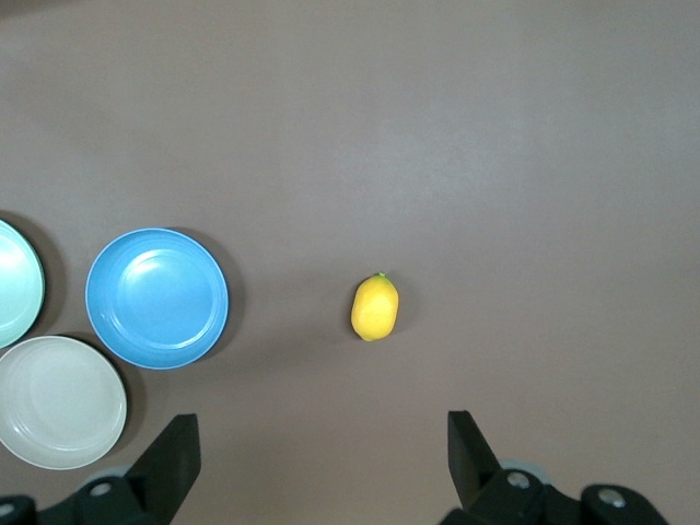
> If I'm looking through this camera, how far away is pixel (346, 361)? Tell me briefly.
From the lens, pixel (346, 361) is about 0.613 m away.
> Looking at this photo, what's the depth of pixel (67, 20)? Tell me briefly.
Relative to the camera, pixel (67, 20) sits at a depth of 0.568 m.
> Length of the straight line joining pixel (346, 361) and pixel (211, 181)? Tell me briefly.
Measured in 3D, the distance from pixel (346, 361) to pixel (211, 181) is 0.318 m.
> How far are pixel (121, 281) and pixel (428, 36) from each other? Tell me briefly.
A straight line from pixel (121, 281) to pixel (428, 36) would be 0.538 m long.
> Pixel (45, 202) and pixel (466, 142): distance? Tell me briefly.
The distance of pixel (45, 202) from pixel (466, 142) is about 0.597 m.
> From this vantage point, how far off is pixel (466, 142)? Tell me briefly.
Along the camera's viewing axis, pixel (466, 142) is 0.576 m out.
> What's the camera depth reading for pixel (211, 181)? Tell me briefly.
The z-distance from the camera to pixel (211, 181) is 0.588 m.
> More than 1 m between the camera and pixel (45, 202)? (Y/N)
N
